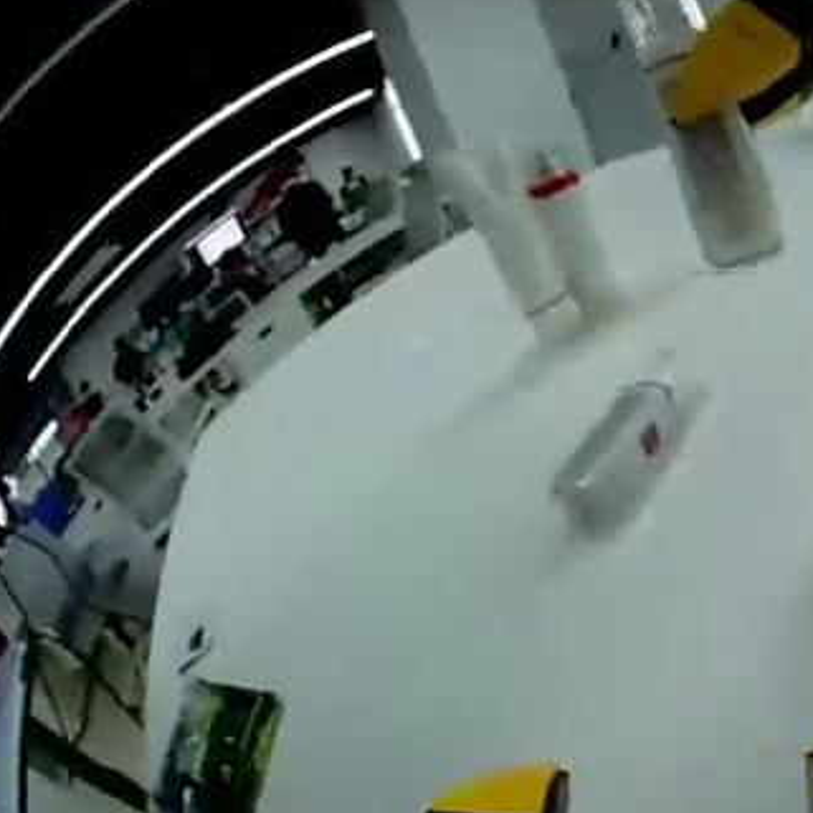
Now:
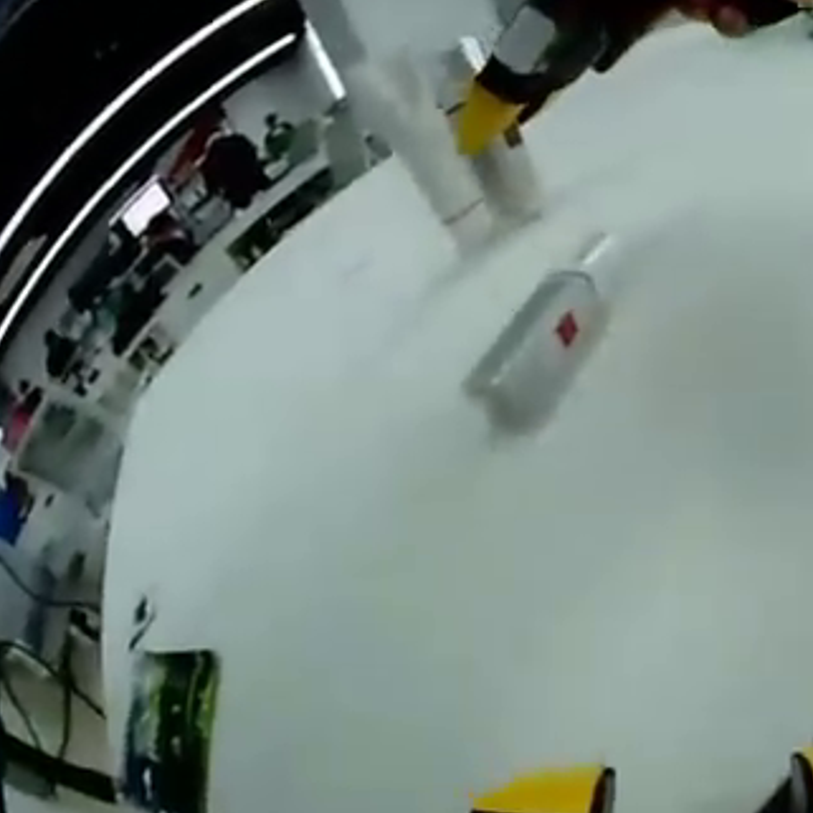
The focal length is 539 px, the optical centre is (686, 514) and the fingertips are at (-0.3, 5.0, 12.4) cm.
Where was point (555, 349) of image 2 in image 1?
[638, 459]
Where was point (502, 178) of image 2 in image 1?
[584, 277]
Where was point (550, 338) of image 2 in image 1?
[635, 447]
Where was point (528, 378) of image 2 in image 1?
[610, 484]
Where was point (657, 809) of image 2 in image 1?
out of view
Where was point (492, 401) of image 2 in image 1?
[574, 503]
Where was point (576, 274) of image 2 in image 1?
[657, 385]
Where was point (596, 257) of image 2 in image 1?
[674, 370]
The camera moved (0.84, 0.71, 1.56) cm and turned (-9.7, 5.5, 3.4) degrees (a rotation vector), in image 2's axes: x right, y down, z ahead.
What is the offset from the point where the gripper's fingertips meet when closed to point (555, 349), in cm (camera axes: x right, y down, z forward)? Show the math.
In image 1: (638, 459)
Lens distortion: too large to triangulate
Depth by eye ≈ 24.2 cm
Right of the camera ≈ -6.2 cm
Down from the camera ≈ -7.8 cm
Offset = (right, down, depth) − fingertips = (-6.2, -7.8, 24.2) − (-0.3, 5.0, 12.4) = (-5.9, -12.8, 11.8) cm
If I closed now, would that point be between the fingertips? no
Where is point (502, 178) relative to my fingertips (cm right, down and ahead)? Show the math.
In image 1: (584, 277)
Lens distortion: too large to triangulate
Depth by eye ≈ 23.2 cm
Right of the camera ≈ -9.7 cm
Down from the camera ≈ -17.7 cm
Offset = (right, down, depth) − fingertips = (-9.7, -17.7, 23.2) − (-0.3, 5.0, 12.4) = (-9.4, -22.7, 10.8) cm
If I closed now, would that point be between the fingertips? no
